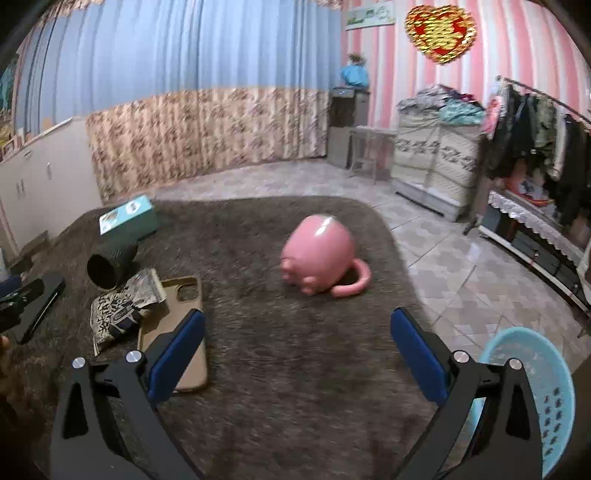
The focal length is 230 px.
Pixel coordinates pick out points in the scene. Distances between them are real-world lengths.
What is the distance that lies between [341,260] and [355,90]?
8.549 ft

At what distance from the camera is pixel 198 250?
0.32 m

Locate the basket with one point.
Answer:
(543, 388)

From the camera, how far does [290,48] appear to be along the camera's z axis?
188.4 cm

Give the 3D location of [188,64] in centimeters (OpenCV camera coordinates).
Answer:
(-103.7, -170.3, 148.6)

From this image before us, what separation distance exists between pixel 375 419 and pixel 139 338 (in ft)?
0.77

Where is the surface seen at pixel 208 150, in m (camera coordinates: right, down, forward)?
(-0.942, -0.977, 2.148)

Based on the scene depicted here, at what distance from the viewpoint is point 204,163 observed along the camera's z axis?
2.20m

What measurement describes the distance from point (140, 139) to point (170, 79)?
64.0cm

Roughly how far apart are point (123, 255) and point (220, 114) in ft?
7.52

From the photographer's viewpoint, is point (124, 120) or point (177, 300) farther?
point (124, 120)

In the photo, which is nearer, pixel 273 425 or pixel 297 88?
pixel 273 425

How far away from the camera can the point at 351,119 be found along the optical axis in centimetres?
230.0

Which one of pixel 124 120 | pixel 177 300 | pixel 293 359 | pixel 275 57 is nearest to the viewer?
pixel 293 359

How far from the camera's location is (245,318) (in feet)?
0.74

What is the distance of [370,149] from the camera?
233.7cm

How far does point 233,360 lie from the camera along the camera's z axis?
18.4cm

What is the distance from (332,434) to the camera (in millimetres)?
128
